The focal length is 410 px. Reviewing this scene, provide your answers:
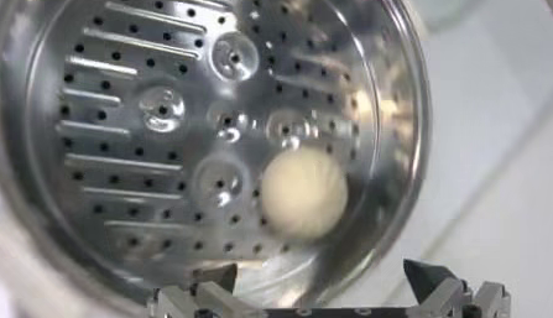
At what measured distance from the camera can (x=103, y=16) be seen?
1.037ft

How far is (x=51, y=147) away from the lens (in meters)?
0.301

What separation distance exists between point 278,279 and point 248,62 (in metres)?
0.185

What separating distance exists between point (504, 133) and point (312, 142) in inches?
16.58

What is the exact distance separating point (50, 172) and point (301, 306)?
204 millimetres

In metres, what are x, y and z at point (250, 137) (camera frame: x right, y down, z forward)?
(-0.021, -0.017, 0.348)

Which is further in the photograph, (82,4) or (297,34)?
(297,34)

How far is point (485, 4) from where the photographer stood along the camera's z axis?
0.615 metres

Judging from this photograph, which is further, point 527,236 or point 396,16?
point 527,236

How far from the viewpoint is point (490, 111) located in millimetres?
615

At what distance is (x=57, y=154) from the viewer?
11.93 inches

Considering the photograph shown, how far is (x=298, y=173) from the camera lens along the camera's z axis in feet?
1.093

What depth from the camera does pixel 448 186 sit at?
1.929 ft

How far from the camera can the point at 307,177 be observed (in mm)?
328

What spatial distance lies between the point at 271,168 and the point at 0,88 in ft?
0.627

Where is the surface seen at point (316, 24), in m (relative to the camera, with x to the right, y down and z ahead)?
(0.036, -0.121, 0.370)

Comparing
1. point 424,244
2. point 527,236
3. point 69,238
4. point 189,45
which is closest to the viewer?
point 69,238

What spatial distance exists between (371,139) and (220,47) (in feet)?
0.504

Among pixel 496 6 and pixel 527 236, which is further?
pixel 496 6

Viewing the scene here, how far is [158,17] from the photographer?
0.328 meters

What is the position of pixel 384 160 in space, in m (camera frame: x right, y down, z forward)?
(0.095, 0.001, 0.355)

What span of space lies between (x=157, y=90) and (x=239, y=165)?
0.086 meters

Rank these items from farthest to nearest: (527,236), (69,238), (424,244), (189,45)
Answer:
(424,244)
(527,236)
(189,45)
(69,238)
